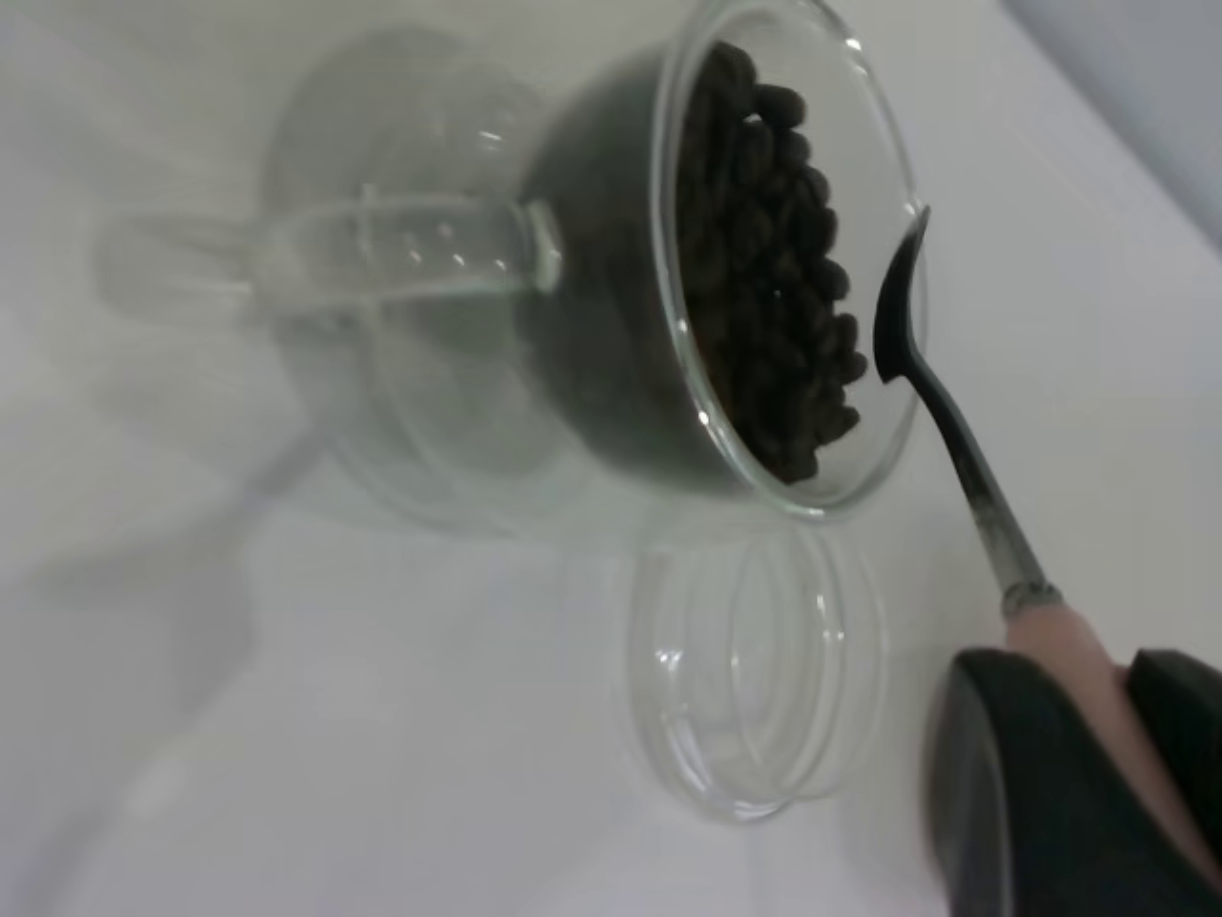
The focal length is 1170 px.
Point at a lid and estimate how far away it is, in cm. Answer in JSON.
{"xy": [757, 640], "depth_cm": 32.1}
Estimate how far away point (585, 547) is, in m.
0.270
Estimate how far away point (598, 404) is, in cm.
19.1
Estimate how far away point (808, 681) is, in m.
0.340
